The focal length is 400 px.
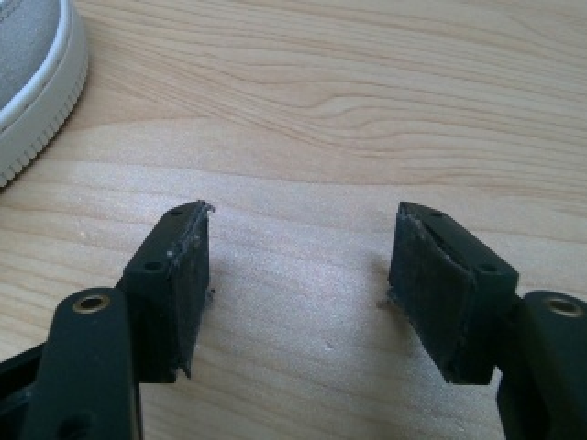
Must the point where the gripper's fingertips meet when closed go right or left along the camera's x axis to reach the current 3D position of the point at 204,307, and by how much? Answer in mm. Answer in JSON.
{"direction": "left", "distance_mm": 24}

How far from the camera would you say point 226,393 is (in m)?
0.094

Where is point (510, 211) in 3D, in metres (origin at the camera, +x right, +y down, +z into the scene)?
(0.065, -0.002, 0.124)

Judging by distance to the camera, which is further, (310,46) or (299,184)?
(310,46)

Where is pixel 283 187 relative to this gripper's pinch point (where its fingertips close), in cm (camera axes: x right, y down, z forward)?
(-0.5, -1.6, 1.0)

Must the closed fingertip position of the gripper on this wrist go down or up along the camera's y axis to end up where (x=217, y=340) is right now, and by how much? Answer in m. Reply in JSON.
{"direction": "down", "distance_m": 0.024}

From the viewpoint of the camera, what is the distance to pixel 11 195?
0.382 feet

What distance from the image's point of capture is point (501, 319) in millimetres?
69

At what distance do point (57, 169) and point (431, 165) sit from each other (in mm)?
120

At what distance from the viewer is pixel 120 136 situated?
130mm

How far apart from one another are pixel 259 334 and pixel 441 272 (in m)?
0.048

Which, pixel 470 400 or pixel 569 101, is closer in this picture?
pixel 470 400

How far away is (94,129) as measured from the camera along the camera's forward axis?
5.16 inches

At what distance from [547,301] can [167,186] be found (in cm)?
10.0

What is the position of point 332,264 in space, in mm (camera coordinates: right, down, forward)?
(11, 12, 112)

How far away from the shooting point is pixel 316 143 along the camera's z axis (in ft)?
0.435

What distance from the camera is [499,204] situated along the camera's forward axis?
125 mm

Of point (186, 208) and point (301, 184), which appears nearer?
point (186, 208)

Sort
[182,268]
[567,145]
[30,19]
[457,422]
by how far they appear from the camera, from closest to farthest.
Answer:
1. [182,268]
2. [457,422]
3. [30,19]
4. [567,145]

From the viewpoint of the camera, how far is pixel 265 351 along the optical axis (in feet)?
0.325

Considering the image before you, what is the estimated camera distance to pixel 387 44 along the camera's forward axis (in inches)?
6.27

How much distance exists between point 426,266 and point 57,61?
4.83 inches

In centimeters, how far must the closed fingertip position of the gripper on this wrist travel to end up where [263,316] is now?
2.3

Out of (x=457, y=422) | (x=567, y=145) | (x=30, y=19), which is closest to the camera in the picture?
(x=457, y=422)

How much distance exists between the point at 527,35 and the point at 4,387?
8.01 inches

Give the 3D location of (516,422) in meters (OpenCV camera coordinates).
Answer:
(0.035, 0.032, 0.066)

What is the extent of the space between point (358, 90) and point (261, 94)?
0.116 feet
